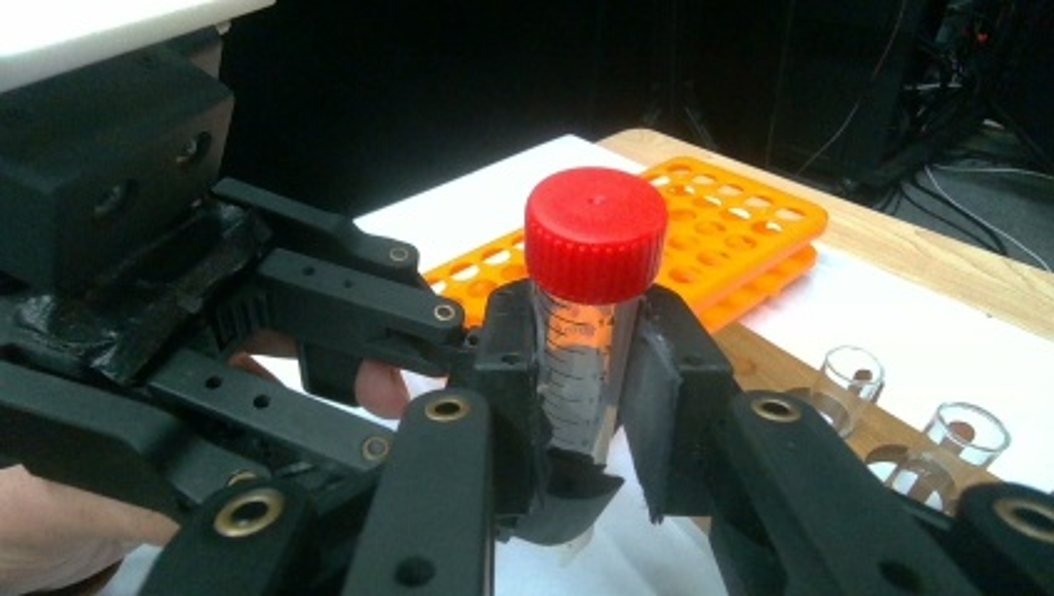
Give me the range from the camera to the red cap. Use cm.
About 6.2 cm from the camera.
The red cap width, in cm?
1.6 cm wide.
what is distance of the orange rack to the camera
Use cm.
32.2 cm or so.
